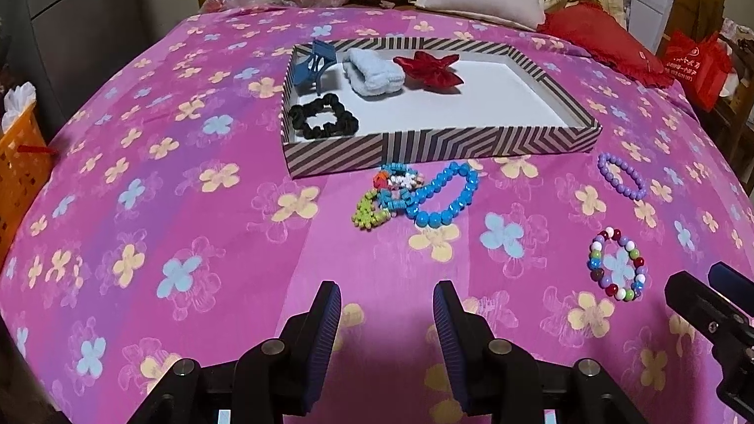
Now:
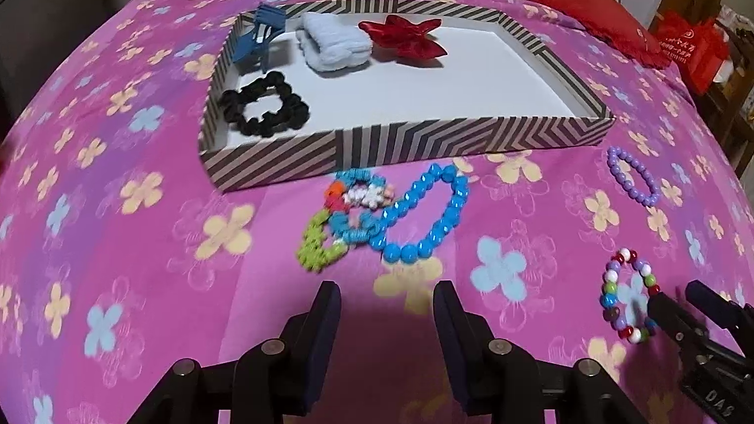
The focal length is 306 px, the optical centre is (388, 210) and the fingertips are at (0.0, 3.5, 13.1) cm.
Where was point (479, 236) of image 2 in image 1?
[487, 212]
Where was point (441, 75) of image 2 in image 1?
[459, 99]
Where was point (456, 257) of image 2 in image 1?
[469, 225]
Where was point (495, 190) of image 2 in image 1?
[500, 182]
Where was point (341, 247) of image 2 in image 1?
[386, 213]
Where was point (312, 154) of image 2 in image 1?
[365, 150]
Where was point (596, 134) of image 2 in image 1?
[586, 141]
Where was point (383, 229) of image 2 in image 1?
[416, 203]
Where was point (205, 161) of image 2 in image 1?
[285, 150]
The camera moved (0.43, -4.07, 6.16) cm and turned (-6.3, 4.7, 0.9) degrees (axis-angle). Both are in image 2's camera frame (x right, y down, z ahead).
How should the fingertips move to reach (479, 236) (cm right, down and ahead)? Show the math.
Match in image 1: (487, 212)
Lens distortion: small
With the camera's turn undone = (487, 212) rotated by (6.3, -4.7, -0.9) degrees = (460, 177)
Shift in y = 177 - 236 = -59 px
Pixels from centre = 177 - 210 = -33 px
Depth = (focal length · move down - pixels from centre · move ahead) / shift = (306 · (-4.07) - (-33) · 6.16) / (-59) = (-1245.42 - (-203.28)) / (-59) = -1042.14 / (-59) = 17.7 cm
Right of the camera ≈ 5.5 cm
Down from the camera ≈ 1.6 cm
Offset = (right, down, depth) - fingertips = (5.5, 1.6, 17.7) - (0.0, 3.5, 13.1) = (5.5, -1.9, 4.6) cm
Between the fingers? no
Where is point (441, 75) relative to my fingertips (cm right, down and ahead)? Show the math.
Match in image 1: (459, 99)
Lens distortion: too large to triangulate
Depth by eye ≈ 26.4 cm
Right of the camera ≈ 5.0 cm
Down from the camera ≈ -12.8 cm
Offset = (right, down, depth) - fingertips = (5.0, -12.8, 26.4) - (0.0, 3.5, 13.1) = (5.0, -16.3, 13.3) cm
Between the fingers? no
